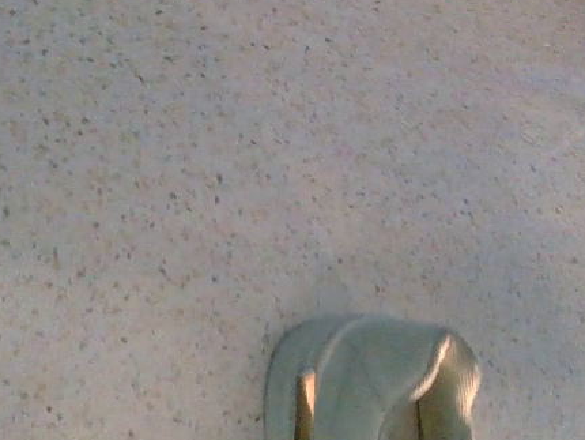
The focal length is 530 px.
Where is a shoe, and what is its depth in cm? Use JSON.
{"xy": [396, 382], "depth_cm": 20.4}
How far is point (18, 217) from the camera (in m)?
0.225
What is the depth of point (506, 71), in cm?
39.3
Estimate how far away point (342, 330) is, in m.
0.234
